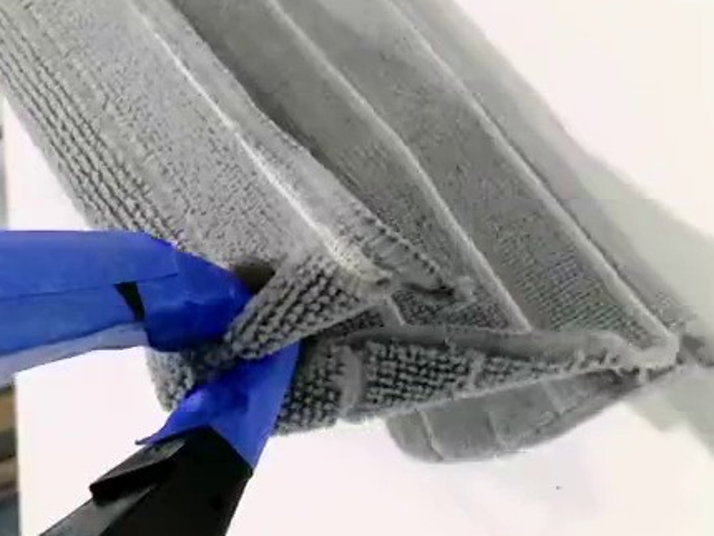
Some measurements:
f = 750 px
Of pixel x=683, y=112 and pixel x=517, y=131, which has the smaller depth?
pixel x=683, y=112
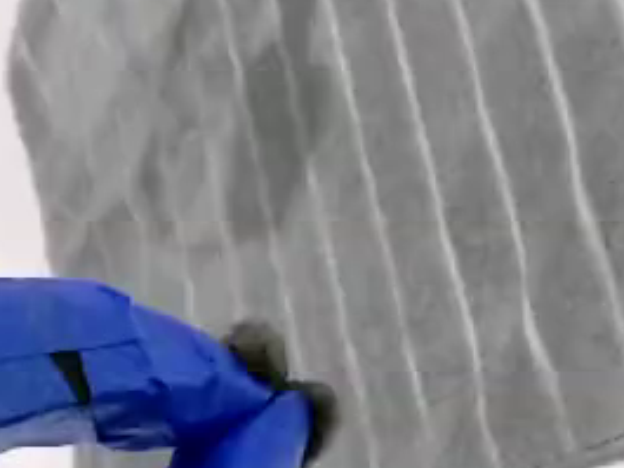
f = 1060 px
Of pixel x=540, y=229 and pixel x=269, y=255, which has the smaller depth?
pixel x=540, y=229
